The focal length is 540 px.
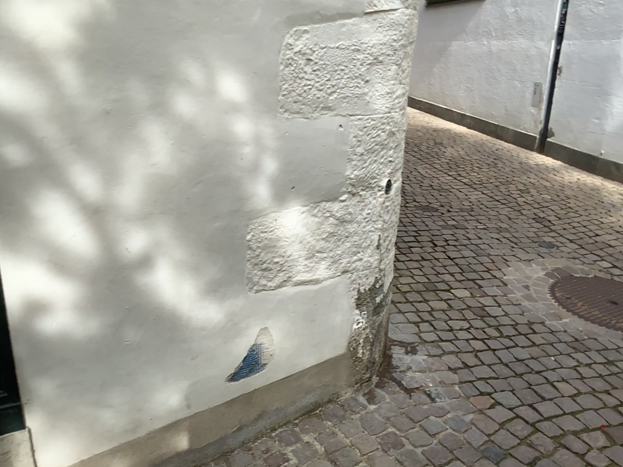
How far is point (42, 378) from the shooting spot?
58.4 inches

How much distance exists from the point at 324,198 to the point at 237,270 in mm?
398

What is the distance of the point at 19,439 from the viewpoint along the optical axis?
1.48 metres

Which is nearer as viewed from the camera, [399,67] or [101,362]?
[101,362]

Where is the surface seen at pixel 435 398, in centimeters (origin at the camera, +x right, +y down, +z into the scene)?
(52, 69, 229)

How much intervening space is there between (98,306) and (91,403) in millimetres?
308

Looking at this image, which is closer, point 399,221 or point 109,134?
point 109,134

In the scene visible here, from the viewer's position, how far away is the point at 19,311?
1395 millimetres

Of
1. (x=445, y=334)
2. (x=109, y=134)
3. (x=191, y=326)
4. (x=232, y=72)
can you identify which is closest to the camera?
(x=109, y=134)

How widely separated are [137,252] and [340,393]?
111 cm

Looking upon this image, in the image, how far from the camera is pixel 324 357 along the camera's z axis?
2.14 meters

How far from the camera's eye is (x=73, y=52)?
1301 mm

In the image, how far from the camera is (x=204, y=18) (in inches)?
57.7

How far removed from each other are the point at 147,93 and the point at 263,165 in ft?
1.40

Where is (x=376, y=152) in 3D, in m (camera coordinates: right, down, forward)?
(0.24, -0.30, 1.99)

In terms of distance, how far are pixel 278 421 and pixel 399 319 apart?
3.42 feet

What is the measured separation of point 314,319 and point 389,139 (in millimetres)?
724

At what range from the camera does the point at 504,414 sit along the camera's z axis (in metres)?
2.21

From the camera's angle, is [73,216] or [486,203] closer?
[73,216]

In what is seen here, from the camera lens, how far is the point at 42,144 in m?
1.32

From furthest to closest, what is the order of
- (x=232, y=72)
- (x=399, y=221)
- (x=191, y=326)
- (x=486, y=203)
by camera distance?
(x=486, y=203), (x=399, y=221), (x=191, y=326), (x=232, y=72)

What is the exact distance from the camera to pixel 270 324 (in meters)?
1.93

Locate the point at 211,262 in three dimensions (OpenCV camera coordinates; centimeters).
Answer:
(-31, 9, 171)
